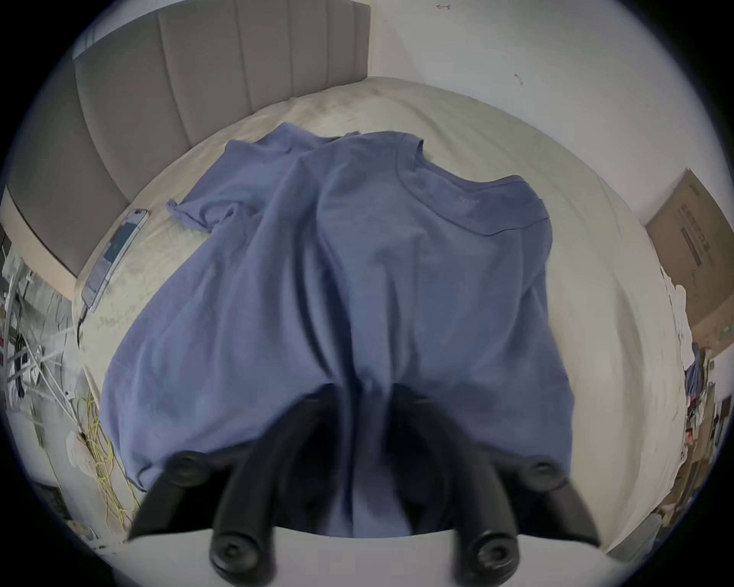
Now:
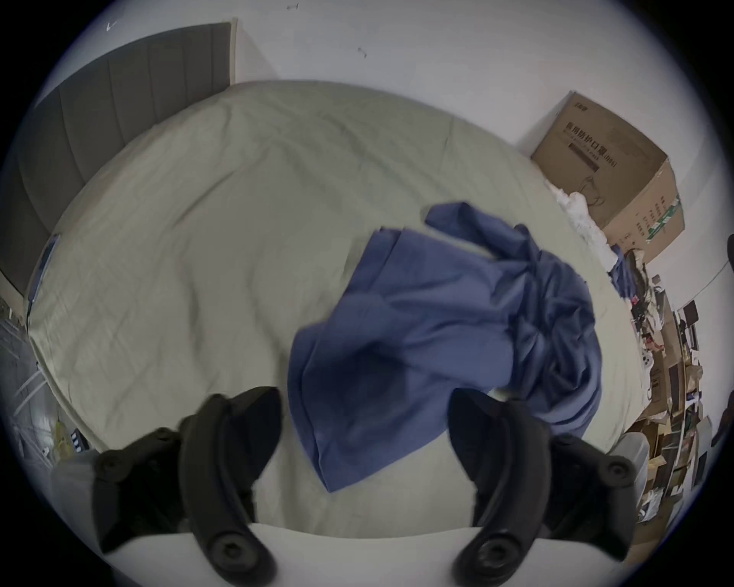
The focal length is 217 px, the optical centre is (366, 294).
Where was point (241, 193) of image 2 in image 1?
[552, 300]
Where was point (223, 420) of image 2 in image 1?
on the gripper
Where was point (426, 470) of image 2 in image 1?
out of view
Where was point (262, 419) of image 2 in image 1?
on the gripper
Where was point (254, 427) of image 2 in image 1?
on the gripper
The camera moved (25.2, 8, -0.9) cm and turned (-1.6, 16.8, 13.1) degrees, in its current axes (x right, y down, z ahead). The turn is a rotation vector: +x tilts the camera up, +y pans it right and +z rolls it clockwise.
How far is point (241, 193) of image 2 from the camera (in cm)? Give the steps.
Same point in image 1: (552, 300)
Lens distortion: too large to triangulate
Depth ≈ 19.8 cm
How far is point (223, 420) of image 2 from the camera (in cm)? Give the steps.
Same point in image 1: it moves with the camera, so can't triangulate
Depth ≈ 5.5 cm
